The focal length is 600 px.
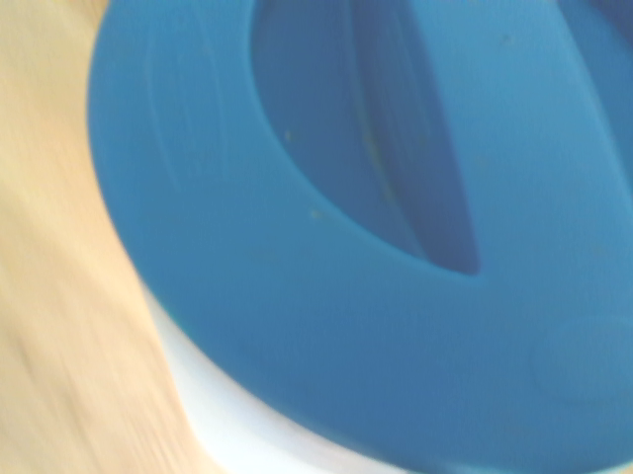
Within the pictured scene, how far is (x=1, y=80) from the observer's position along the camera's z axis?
0.32 meters

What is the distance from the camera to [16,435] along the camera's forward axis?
32.6 cm

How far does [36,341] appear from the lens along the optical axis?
33.1 cm

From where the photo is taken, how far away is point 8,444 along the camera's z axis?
324mm

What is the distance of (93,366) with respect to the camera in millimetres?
338

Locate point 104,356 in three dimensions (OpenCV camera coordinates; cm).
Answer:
(-12.0, 7.1, 34.0)

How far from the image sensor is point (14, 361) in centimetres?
32.8

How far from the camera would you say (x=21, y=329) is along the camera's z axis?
1.080 ft

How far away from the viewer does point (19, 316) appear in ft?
1.08

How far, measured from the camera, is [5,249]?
32.6cm
